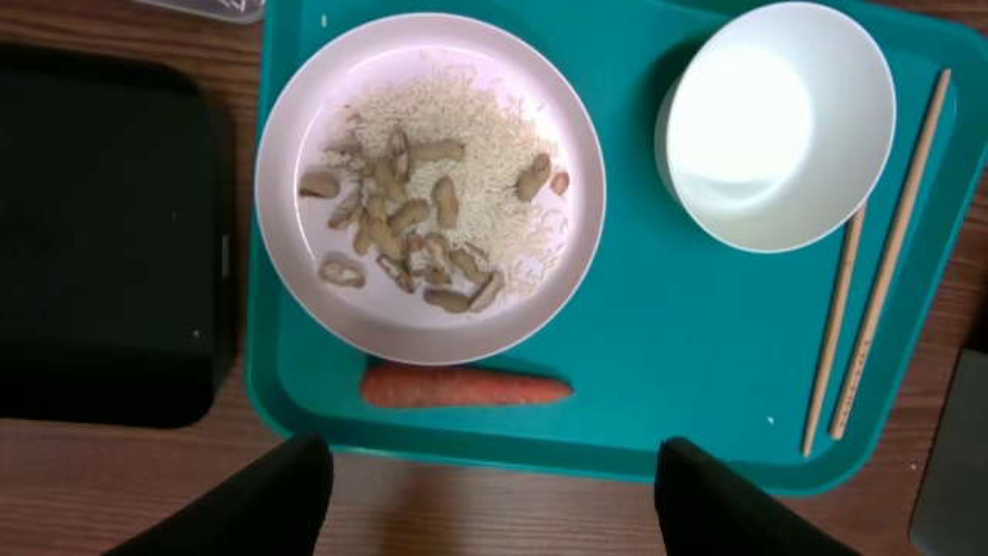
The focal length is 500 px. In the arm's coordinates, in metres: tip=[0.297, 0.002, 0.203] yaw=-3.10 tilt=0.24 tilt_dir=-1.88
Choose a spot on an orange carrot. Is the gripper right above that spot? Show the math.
Orange carrot: at (399, 386)
Spot straight below the gripper: (465, 259)
Error right in the image ≈ -0.039 m
Error up in the image ≈ -0.071 m
Image right, in the arm's axes = (cos(yaw), sin(yaw)) = (cos(-3.10), sin(-3.10)) = (-0.999, -0.042)
Image up, in the arm's axes = (-sin(yaw), cos(yaw)) = (0.042, -0.999)
Move = error right * image right + error up * image up = -0.039 * (-0.999, -0.042) + (-0.071) * (0.042, -0.999) = (0.036, 0.073) m
New position = tip + move = (0.297, 0.002) + (0.036, 0.073) = (0.333, 0.075) m
Length of the move = sqrt(0.036^2 + 0.073^2) = 0.081 m
Lined up (within 0.02 m)? 0.081 >= 0.02, so no
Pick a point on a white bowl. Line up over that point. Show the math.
White bowl: at (777, 122)
Spot straight below the gripper: (465, 259)
Error right in the image ≈ 0.179 m
Error up in the image ≈ 0.078 m
Image right, in the arm's axes = (cos(yaw), sin(yaw)) = (cos(-3.10), sin(-3.10)) = (-0.999, -0.042)
Image up, in the arm's axes = (-sin(yaw), cos(yaw)) = (0.042, -0.999)
Move = error right * image right + error up * image up = 0.179 * (-0.999, -0.042) + 0.078 * (0.042, -0.999) = (-0.176, -0.085) m
New position = tip + move = (0.297, 0.002) + (-0.176, -0.085) = (0.121, -0.083) m
Length of the move = sqrt((-0.176)^2 + (-0.085)^2) = 0.195 m
Lined up before the move (within 0.02 m)? 0.195 >= 0.02, so no
